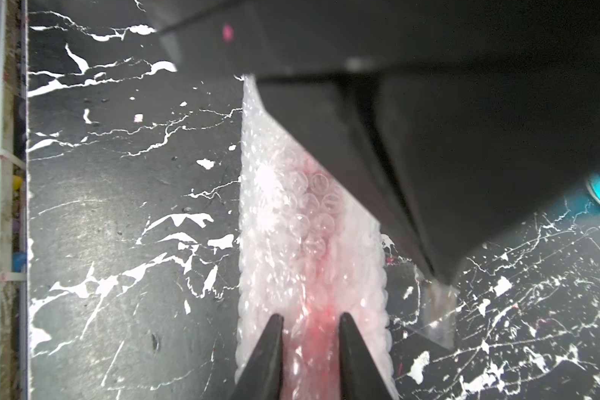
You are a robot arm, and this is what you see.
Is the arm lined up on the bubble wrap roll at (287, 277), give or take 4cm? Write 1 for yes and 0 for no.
1

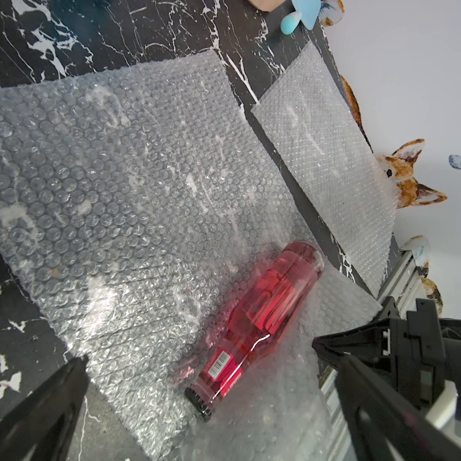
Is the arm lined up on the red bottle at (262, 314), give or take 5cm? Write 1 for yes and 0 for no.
0

